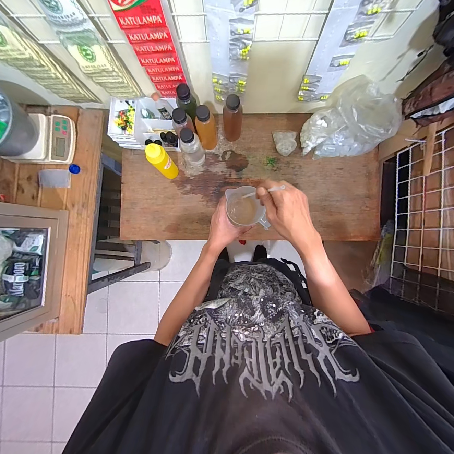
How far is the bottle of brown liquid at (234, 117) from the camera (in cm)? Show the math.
Opposite edges: (232, 93), (232, 142)
Physical size ~ 16.7 cm
Apparent size = 142 - 93 = 49 px
Focal length ~ 190 px
Depth = focal length * physical size / apparent size = 190 * 16.7 / 49 = 64.8 cm
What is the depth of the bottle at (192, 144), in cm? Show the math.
Opposite edges: (183, 128), (200, 166)
Physical size ~ 14.2 cm
Apparent size = sqrt((200 - 183)**2 + (166 - 128)**2) = 42 px
Depth = focal length * physical size / apparent size = 190 * 14.2 / 42 = 64.2 cm
